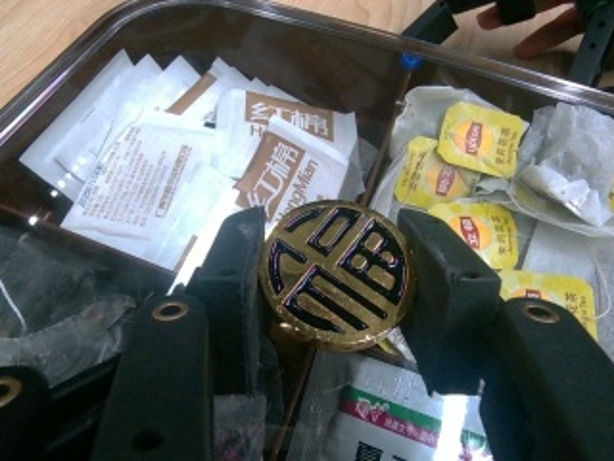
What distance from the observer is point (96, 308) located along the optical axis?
0.416 feet

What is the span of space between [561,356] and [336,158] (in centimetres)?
13.6

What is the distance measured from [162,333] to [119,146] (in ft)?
0.405

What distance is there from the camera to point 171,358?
0.061 meters

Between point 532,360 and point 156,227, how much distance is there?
0.124 meters

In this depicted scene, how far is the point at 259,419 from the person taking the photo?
3.21 inches

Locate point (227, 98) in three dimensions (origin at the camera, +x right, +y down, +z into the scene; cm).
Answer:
(-3.6, -5.9, 18.6)

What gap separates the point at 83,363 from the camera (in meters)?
0.115

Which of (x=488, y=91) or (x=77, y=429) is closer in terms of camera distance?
(x=77, y=429)

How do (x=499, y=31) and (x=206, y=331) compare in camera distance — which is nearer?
(x=206, y=331)

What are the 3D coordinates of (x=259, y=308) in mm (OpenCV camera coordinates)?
(-10, 16, 87)

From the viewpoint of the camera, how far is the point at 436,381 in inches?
3.19

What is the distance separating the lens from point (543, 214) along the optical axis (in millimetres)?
151

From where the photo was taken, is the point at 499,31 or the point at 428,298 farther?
the point at 499,31

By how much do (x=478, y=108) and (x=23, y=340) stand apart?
0.584 feet

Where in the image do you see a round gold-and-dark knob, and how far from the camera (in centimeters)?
(336, 279), 9.0 centimeters

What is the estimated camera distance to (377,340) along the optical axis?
85mm

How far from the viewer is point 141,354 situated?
61 mm
